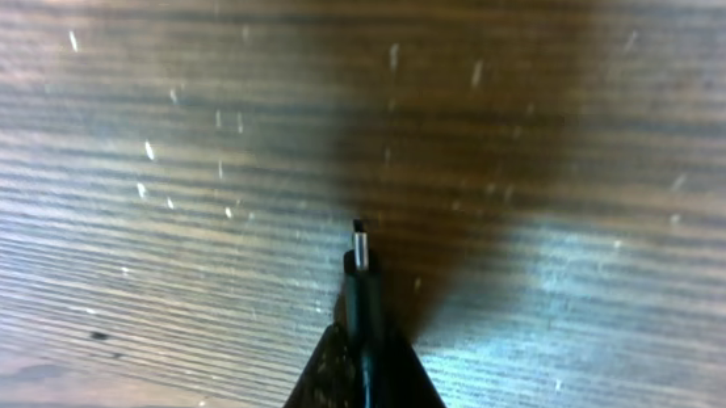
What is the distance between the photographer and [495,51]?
0.062 m

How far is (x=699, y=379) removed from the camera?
0.083 meters

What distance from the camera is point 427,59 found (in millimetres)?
65

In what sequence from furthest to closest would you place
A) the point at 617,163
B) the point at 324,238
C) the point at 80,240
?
the point at 80,240
the point at 324,238
the point at 617,163

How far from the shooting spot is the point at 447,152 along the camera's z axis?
0.237 feet

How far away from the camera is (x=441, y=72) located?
6.6 centimetres

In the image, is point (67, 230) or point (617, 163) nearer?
point (617, 163)

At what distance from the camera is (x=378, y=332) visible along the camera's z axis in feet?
0.271

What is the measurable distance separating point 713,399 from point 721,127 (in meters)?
0.060

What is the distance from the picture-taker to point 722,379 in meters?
0.082

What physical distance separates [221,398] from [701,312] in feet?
0.401

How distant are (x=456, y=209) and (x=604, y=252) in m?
0.027

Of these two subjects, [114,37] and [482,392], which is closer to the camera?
[114,37]

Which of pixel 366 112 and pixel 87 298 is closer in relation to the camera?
pixel 366 112

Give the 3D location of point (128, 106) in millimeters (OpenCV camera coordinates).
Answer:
(-46, -19, 84)

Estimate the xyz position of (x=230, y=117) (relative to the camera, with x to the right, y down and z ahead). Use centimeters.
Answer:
(-2.4, -1.6, 7.9)

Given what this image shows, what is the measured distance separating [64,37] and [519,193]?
0.088 metres

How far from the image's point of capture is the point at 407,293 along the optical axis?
0.295 feet

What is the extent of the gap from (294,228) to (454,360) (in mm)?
47

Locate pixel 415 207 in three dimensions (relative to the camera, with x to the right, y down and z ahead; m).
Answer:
(0.010, 0.001, 0.079)

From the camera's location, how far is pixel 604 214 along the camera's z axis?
7.1cm

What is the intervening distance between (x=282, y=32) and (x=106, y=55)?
36 millimetres

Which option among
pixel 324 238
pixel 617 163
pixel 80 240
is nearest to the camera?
pixel 617 163
